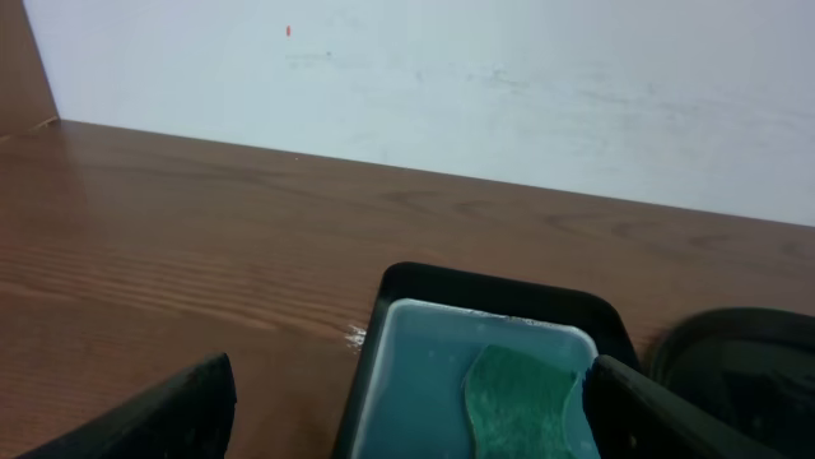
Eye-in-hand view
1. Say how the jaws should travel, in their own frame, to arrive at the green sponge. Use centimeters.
6.8 cm right; 13.3 cm down; 12.0 cm forward
